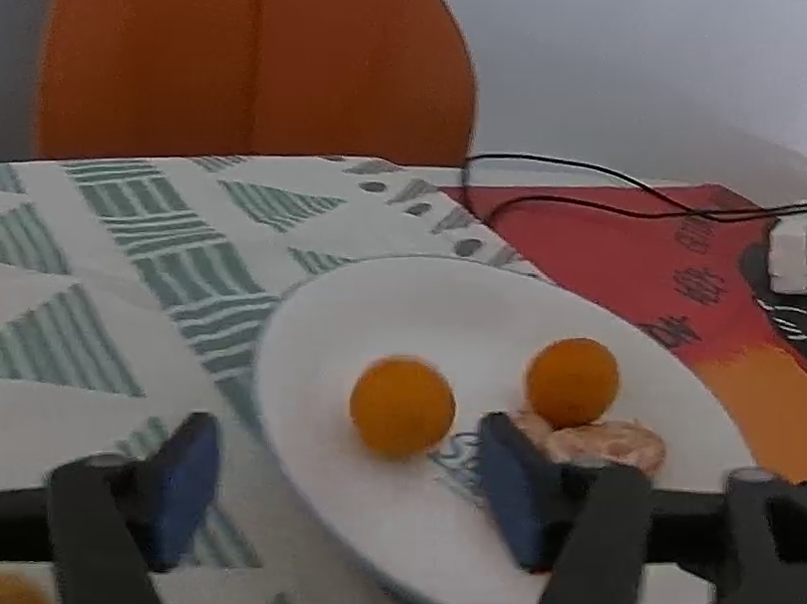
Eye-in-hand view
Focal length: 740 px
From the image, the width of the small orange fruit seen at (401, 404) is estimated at 1.4 inches.
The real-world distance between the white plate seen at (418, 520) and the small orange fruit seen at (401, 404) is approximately 1.7 inches.
